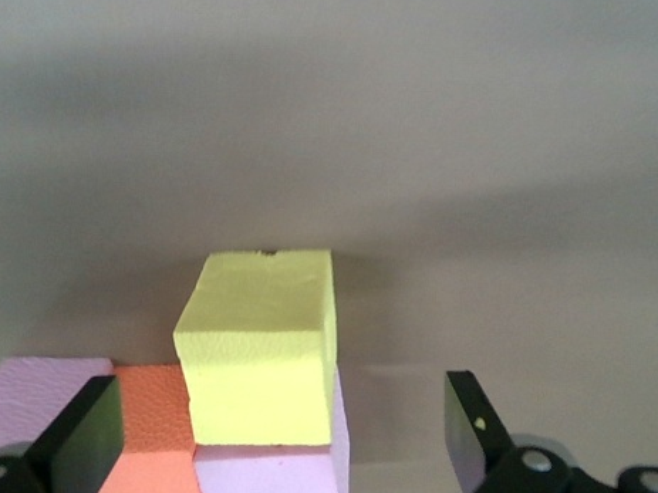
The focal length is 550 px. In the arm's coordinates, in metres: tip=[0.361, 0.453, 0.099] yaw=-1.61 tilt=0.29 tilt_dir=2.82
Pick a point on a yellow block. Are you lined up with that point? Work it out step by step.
Yellow block: at (256, 330)
Going straight down, the gripper lands at: (314, 224)
Gap right in the picture ≈ -0.016 m
Gap up in the picture ≈ -0.014 m
Picture right, in the arm's axes = (cos(yaw), sin(yaw)) = (cos(-1.61), sin(-1.61)) = (-0.039, -0.999)
Picture up, in the arm's axes = (-sin(yaw), cos(yaw)) = (0.999, -0.039)
Move = gap right × picture right + gap up × picture up = -0.016 × (-0.039, -0.999) + (-0.014) × (0.999, -0.039) = (-0.013, 0.017) m
Target = tip + move = (0.361, 0.453) + (-0.013, 0.017) = (0.348, 0.470) m
Length of the move = √((-0.013)² + 0.017²) = 0.021 m
Lined up (within 0.02 m)? 0.021 ≥ 0.02, so no
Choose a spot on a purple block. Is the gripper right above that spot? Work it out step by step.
Purple block: at (23, 397)
Going straight down, the gripper lands at: (314, 224)
Gap right in the picture ≈ -0.143 m
Gap up in the picture ≈ -0.085 m
Picture right, in the arm's axes = (cos(yaw), sin(yaw)) = (cos(-1.61), sin(-1.61)) = (-0.039, -0.999)
Picture up, in the arm's axes = (-sin(yaw), cos(yaw)) = (0.999, -0.039)
Move = gap right × picture right + gap up × picture up = -0.143 × (-0.039, -0.999) + (-0.085) × (0.999, -0.039) = (-0.079, 0.146) m
Target = tip + move = (0.361, 0.453) + (-0.079, 0.146) = (0.282, 0.599) m
Length of the move = √((-0.079)² + 0.146²) = 0.166 m
Lined up (within 0.02 m)? 0.166 ≥ 0.02, so no
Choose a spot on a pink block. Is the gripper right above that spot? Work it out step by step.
Pink block: at (247, 482)
Going straight down, the gripper lands at: (314, 224)
Gap right in the picture ≈ -0.026 m
Gap up in the picture ≈ -0.100 m
Picture right, in the arm's axes = (cos(yaw), sin(yaw)) = (cos(-1.61), sin(-1.61)) = (-0.039, -0.999)
Picture up, in the arm's axes = (-sin(yaw), cos(yaw)) = (0.999, -0.039)
Move = gap right × picture right + gap up × picture up = -0.026 × (-0.039, -0.999) + (-0.100) × (0.999, -0.039) = (-0.099, 0.030) m
Target = tip + move = (0.361, 0.453) + (-0.099, 0.030) = (0.262, 0.483) m
Length of the move = √((-0.099)² + 0.030²) = 0.103 m
Lined up (within 0.02 m)? 0.103 ≥ 0.02, so no
